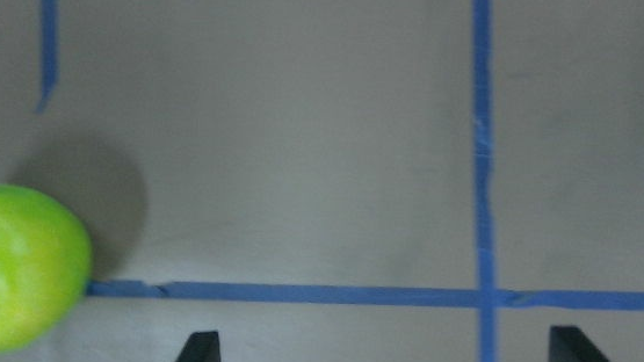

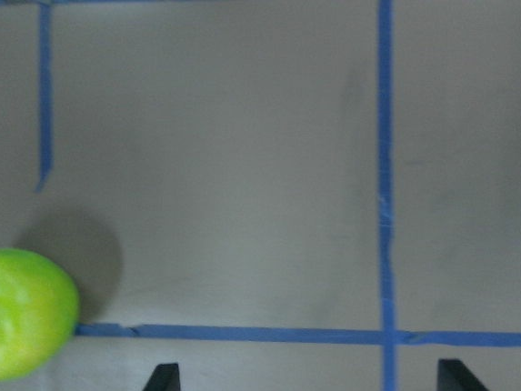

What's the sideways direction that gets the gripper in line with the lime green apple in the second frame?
left
